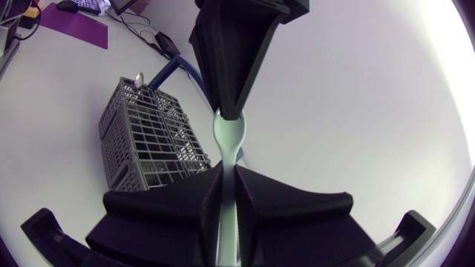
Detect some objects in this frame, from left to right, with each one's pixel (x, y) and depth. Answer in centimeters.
silver metal spoon: [138, 83]; 24.6 cm
gray plastic cutlery basket: [148, 142]; 21.2 cm
black power adapter: [166, 44]; 91.1 cm

